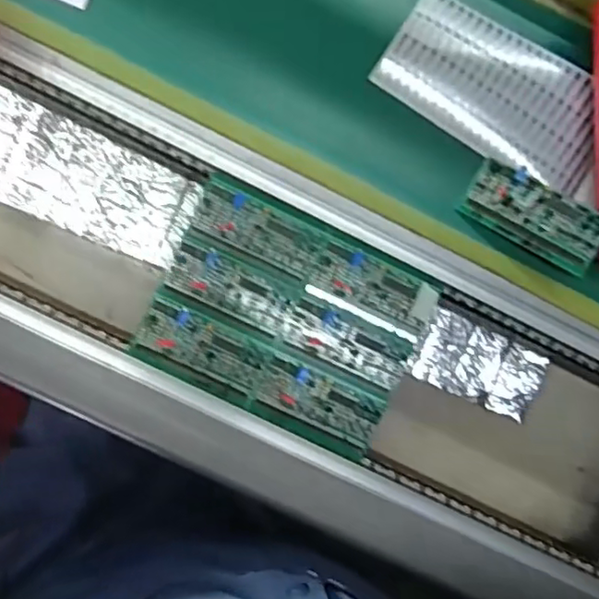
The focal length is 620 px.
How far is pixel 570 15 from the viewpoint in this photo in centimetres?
41.4

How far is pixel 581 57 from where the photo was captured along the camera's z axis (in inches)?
16.20

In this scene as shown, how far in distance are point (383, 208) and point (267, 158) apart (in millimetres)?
81

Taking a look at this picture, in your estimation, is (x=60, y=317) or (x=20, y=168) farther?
(x=20, y=168)

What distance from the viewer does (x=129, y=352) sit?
0.380 meters

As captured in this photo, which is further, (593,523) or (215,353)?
(593,523)

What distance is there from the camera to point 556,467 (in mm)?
571

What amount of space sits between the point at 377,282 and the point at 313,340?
5.5cm

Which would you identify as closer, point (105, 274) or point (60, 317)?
point (60, 317)

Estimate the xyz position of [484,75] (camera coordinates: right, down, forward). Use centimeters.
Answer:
(11.2, -14.0, 39.8)

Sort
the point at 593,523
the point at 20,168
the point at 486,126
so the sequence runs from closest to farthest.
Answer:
the point at 486,126, the point at 20,168, the point at 593,523

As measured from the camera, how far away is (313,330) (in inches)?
15.95

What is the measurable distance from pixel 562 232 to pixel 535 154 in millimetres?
53

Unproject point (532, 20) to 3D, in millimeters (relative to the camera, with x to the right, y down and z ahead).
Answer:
(147, -181, 417)

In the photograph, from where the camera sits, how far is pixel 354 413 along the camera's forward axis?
0.413m

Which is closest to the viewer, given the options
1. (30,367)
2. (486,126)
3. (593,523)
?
(30,367)

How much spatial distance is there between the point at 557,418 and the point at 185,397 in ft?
1.129

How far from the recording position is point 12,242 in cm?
48.0

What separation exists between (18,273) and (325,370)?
256mm

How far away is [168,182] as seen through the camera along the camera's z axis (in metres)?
0.473

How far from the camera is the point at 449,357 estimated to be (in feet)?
1.736

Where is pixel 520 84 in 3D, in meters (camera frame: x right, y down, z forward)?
(0.135, -0.135, 0.403)

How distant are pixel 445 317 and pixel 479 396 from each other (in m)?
0.070
